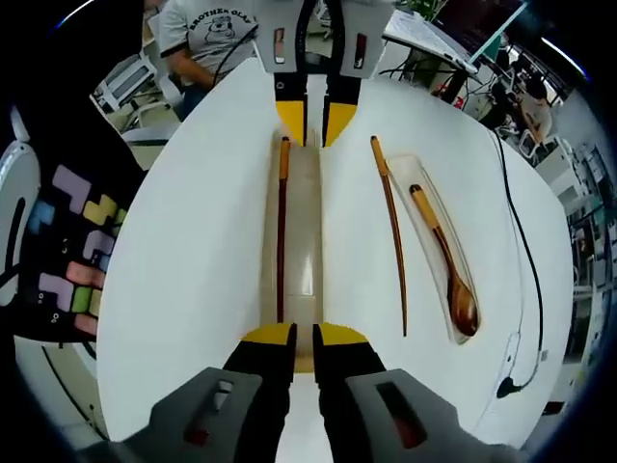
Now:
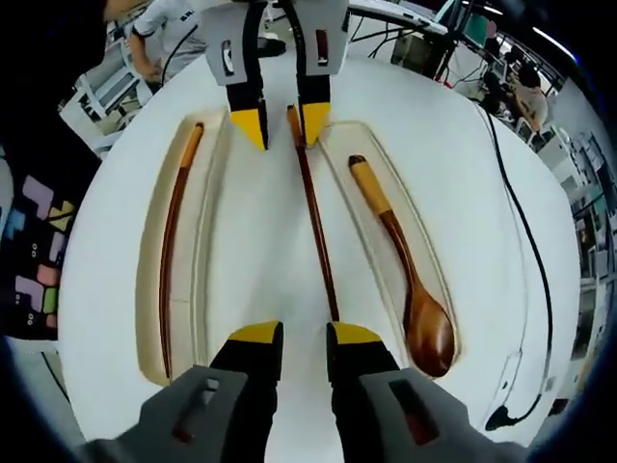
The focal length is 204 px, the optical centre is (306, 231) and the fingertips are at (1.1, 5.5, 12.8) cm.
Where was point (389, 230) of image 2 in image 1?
[439, 239]
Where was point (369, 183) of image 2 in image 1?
[425, 206]
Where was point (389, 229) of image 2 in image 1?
[439, 239]
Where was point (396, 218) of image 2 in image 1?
[442, 231]
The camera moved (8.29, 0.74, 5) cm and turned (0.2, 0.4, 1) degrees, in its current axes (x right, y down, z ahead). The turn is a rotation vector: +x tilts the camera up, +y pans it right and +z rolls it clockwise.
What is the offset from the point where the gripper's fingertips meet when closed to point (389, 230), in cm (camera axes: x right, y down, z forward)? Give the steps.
Match in image 1: (439, 239)
Lens distortion: too large to triangulate
Depth by eye: about 13.5 cm
Right of the camera: about 5.9 cm
Down from the camera: about -0.1 cm
Offset = (right, down, depth) - fingertips = (5.9, -0.1, 13.5) - (1.1, 5.5, 12.8) = (4.8, -5.6, 0.7) cm
Between the fingers? no
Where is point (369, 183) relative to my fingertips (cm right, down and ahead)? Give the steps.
Match in image 1: (425, 206)
Lens distortion: too large to triangulate
Depth by eye: about 14.6 cm
Right of the camera: about 4.8 cm
Down from the camera: about -3.6 cm
Offset = (right, down, depth) - fingertips = (4.8, -3.6, 14.6) - (1.1, 5.5, 12.8) = (3.7, -9.1, 1.8) cm
Between the fingers? no
